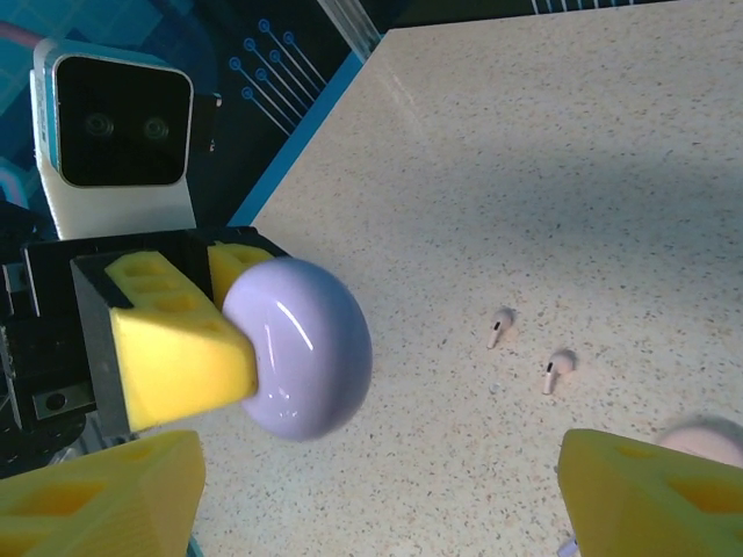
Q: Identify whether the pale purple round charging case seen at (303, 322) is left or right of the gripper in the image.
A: left
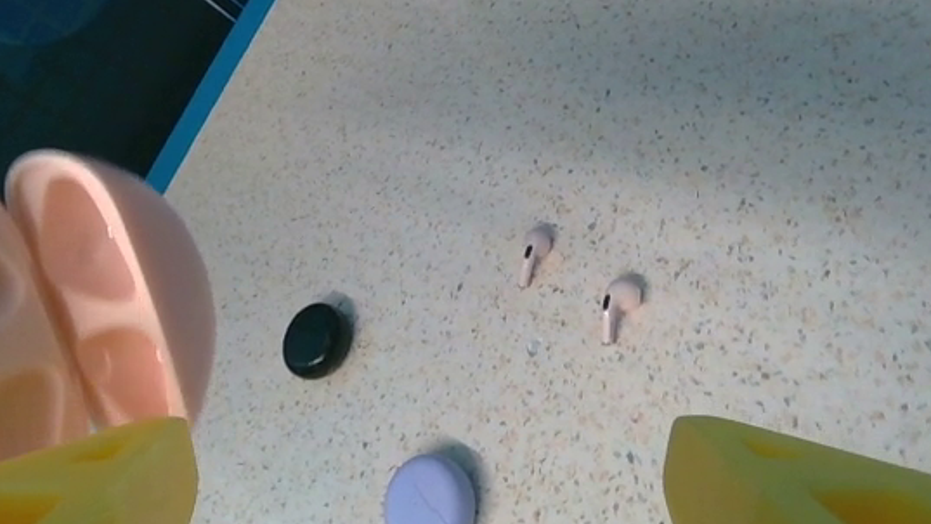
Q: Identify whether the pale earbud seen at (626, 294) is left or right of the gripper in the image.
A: right
